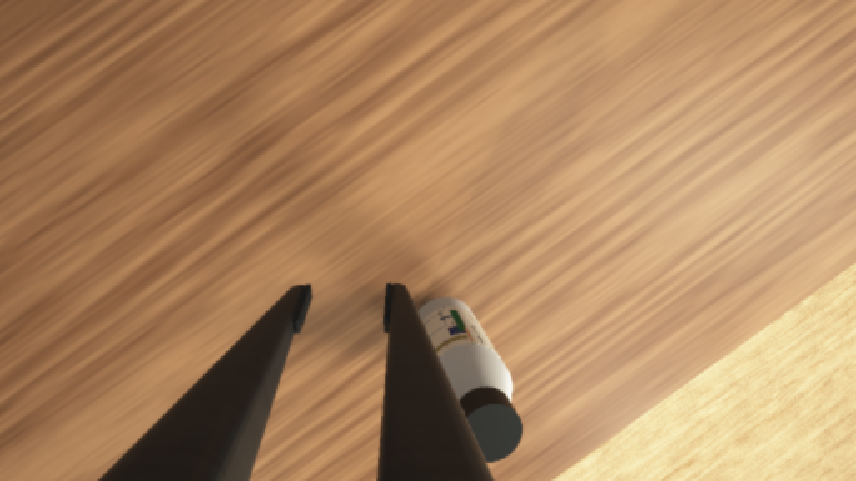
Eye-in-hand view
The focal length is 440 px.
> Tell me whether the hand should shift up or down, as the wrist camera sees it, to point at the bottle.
Down
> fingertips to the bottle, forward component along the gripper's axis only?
Around 2.5in
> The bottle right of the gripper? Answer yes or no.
Yes
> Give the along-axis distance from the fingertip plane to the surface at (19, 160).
Around 5.1in
